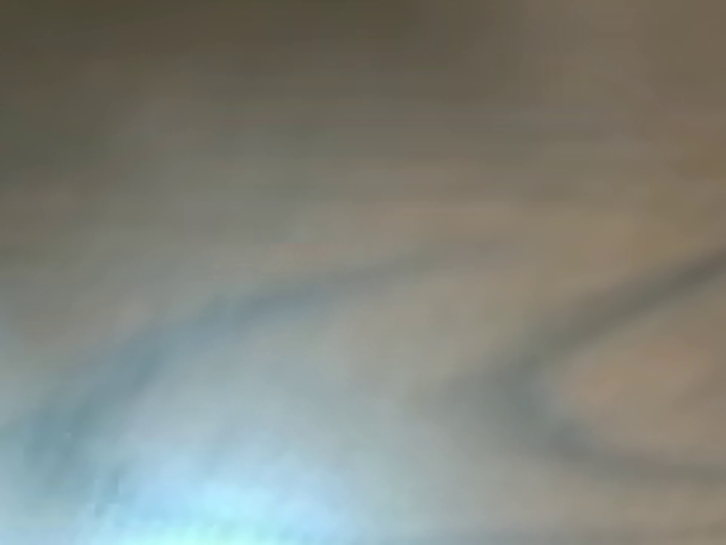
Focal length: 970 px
The estimated depth of the spot at pixel (72, 416) from the camera is 224 mm.
Relative to the camera, the spot at pixel (528, 28) sits at a depth of 243 mm.
The z-distance from the camera to the spot at pixel (277, 223) is 231 mm.
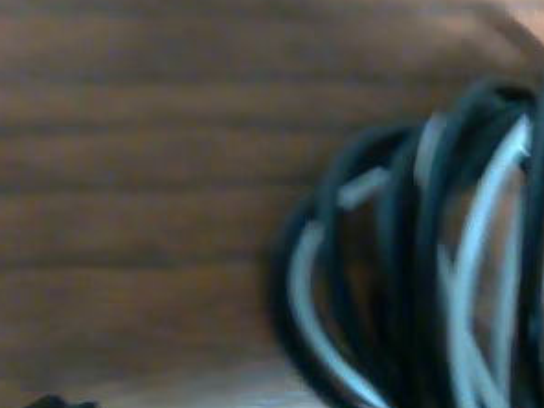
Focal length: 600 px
The estimated depth of the spot at pixel (414, 278) from the camera is 102 mm.
Relative to the camera, the spot at pixel (8, 170) sits at a depth of 116 mm.
The z-distance from the camera to the spot at pixel (195, 76) is 120 mm.
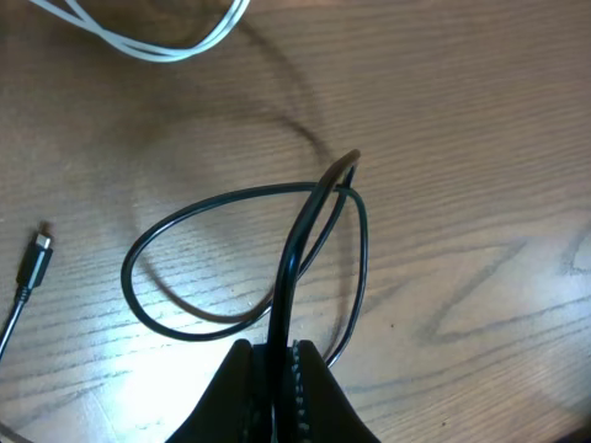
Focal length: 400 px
The estimated depth of the spot at pixel (62, 239) from the camera is 196 mm.
Relative to the camera, the spot at pixel (512, 95) sits at a depth of 291 mm.
The z-distance from the camera to the spot at pixel (212, 323) is 232 mm.
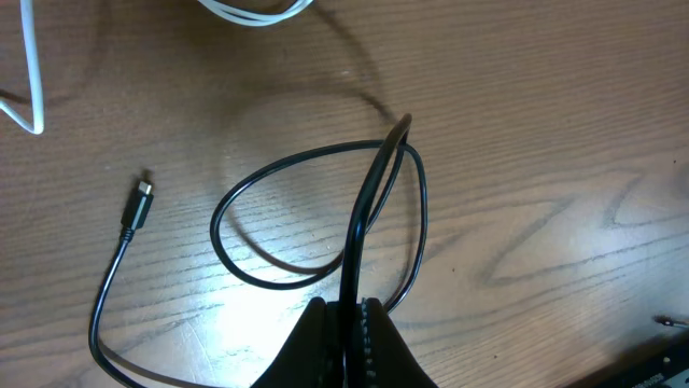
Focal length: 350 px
The estimated depth of the spot at pixel (405, 319) from the camera is 267 mm.
Relative to the camera, the spot at pixel (599, 332) sits at a depth of 344 mm.
The z-distance from the camera to the spot at pixel (516, 85) is 261 mm.
